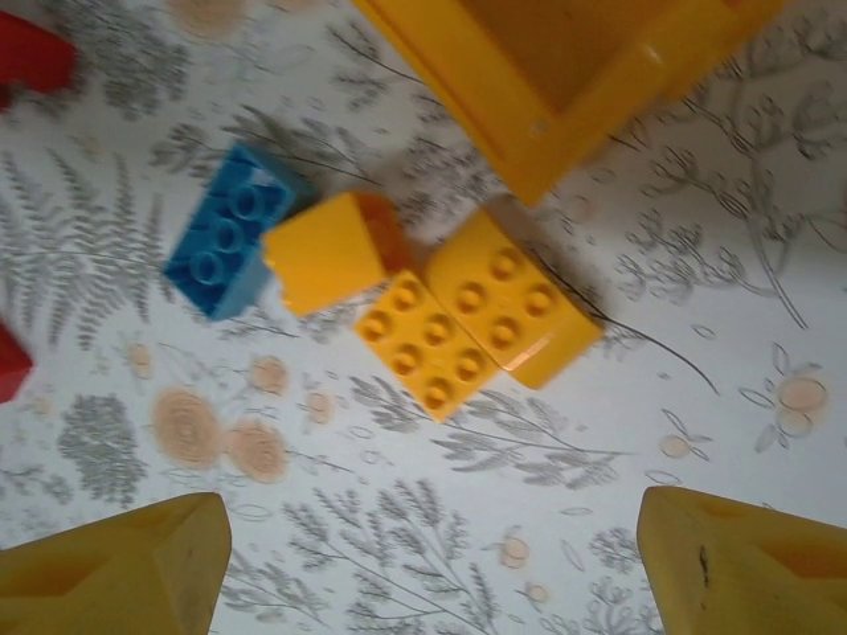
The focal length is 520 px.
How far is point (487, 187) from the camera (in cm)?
18.5
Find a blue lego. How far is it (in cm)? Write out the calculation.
Position in the image: (232, 245)
Opposite edges: (196, 305), (278, 160)
Apparent span = √((278 - 196)² + (305 - 160)²) = 167 px
Actual span ≈ 6.6 cm
Distance from the camera = focal length · actual span / apparent span = 520 · 6.6 / 167 = 20.6 cm
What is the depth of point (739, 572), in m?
0.065
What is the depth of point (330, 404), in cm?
22.0
